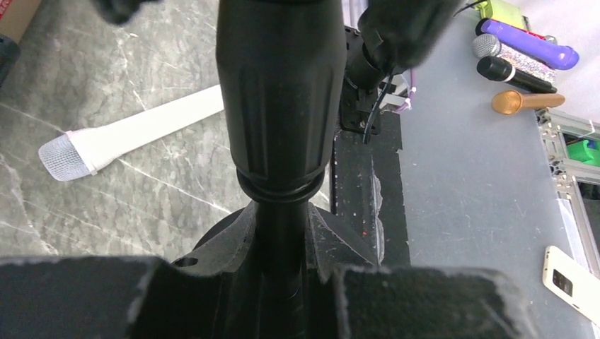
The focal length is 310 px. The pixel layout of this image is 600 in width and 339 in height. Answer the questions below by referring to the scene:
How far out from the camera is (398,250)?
0.43 m

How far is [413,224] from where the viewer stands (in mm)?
460

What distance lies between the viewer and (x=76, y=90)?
0.35 metres

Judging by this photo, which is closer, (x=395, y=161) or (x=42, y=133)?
(x=42, y=133)

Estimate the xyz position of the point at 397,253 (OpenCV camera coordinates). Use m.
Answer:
(0.141, 0.117, 0.434)

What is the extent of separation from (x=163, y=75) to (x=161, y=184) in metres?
0.15

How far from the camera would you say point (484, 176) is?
549mm

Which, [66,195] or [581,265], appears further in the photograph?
[581,265]

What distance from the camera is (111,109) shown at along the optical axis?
1.179 ft

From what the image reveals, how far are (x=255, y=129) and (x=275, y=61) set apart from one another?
1.7 centimetres

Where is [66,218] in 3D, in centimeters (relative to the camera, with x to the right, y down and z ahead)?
(-24.0, 4.9, 31.2)

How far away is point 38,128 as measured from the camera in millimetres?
327

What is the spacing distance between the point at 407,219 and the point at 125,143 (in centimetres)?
38.9

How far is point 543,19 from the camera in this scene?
830 mm

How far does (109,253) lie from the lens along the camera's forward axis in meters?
0.32

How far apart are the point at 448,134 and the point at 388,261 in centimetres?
27.0

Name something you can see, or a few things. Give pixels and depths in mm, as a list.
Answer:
- thick black sleeve (279, 106): 68 mm

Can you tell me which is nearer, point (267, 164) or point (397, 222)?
point (267, 164)
